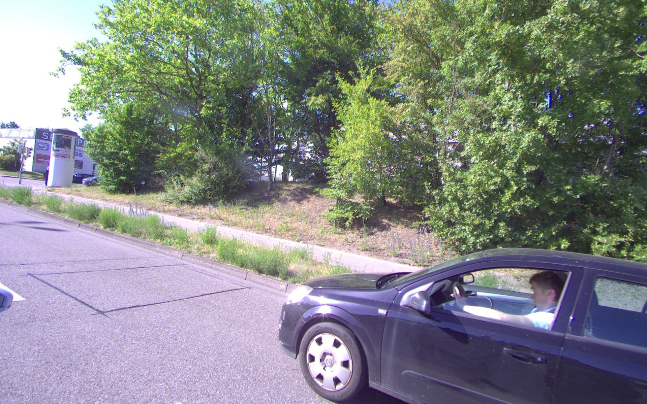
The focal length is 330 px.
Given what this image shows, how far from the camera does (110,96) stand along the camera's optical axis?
16.8m

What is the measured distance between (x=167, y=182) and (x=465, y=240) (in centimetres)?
1414

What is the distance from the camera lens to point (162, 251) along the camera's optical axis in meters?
7.91

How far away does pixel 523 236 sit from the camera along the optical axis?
844cm

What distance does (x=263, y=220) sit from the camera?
529 inches

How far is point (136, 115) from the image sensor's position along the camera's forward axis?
18.4 m

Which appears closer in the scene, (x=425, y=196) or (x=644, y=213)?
(x=644, y=213)

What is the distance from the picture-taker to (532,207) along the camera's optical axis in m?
8.09

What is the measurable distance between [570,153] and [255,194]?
1291cm

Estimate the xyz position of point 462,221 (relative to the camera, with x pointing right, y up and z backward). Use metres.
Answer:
(3.77, -0.26, -9.14)

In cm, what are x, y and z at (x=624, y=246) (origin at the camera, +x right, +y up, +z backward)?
(739, -86, -819)

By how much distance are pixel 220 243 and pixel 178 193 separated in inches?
352

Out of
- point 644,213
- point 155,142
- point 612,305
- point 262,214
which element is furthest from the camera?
point 155,142

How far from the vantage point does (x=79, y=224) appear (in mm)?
10164

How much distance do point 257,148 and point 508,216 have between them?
597 inches

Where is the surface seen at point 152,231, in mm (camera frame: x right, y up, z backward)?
(-5023, -570, -9668)

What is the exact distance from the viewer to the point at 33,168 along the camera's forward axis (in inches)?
1880

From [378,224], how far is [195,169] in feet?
33.6

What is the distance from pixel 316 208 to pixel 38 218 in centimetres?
982

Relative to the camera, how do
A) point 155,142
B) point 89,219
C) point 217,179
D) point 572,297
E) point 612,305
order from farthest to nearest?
1. point 155,142
2. point 217,179
3. point 89,219
4. point 572,297
5. point 612,305

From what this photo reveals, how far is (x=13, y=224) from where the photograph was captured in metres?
9.42

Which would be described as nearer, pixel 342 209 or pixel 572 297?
pixel 572 297

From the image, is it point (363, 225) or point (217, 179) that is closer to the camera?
point (363, 225)
